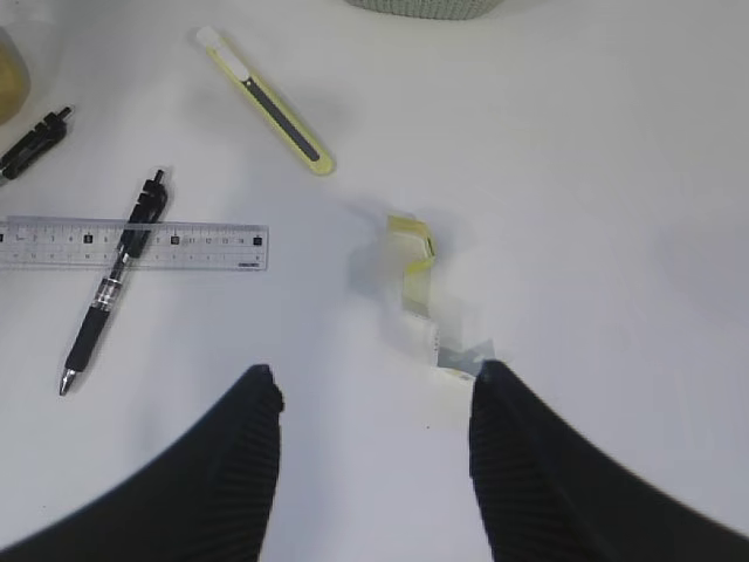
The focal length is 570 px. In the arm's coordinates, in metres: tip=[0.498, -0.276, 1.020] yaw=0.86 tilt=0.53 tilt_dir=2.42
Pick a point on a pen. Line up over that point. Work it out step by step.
Pen: pixel (152, 201)
Going straight down, the gripper lands at: (363, 341)
Gap right in the picture ~ -0.132 m
Gap up in the picture ~ 0.089 m
Picture right, in the arm's axes = (cos(yaw), sin(yaw)) = (cos(0.86), sin(0.86)) = (0.652, 0.758)
Picture up, in the arm's axes = (-sin(yaw), cos(yaw)) = (-0.758, 0.652)
Move = gap right * picture right + gap up * picture up = -0.132 * (0.652, 0.758) + 0.089 * (-0.758, 0.652) = (-0.154, -0.042) m
Goal = tip + move = (0.498, -0.276) + (-0.154, -0.042) = (0.344, -0.318) m
Distance to move = sqrt((-0.154)**2 + (-0.042)**2) = 0.160 m
Lined up to begin with (within 0.02 m)? 0.160 >= 0.02, so no
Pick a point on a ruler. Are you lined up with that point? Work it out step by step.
Ruler: pixel (32, 240)
Going straight down, the gripper lands at: (363, 341)
Gap right in the picture ~ -0.197 m
Gap up in the picture ~ 0.062 m
Picture right, in the arm's axes = (cos(yaw), sin(yaw)) = (cos(0.86), sin(0.86)) = (0.652, 0.758)
Picture up, in the arm's axes = (-sin(yaw), cos(yaw)) = (-0.758, 0.652)
Move = gap right * picture right + gap up * picture up = -0.197 * (0.652, 0.758) + 0.062 * (-0.758, 0.652) = (-0.175, -0.109) m
Goal = tip + move = (0.498, -0.276) + (-0.175, -0.109) = (0.323, -0.385) m
Distance to move = sqrt((-0.175)**2 + (-0.109)**2) = 0.206 m
Lined up (within 0.02 m)? 0.206 >= 0.02, so no
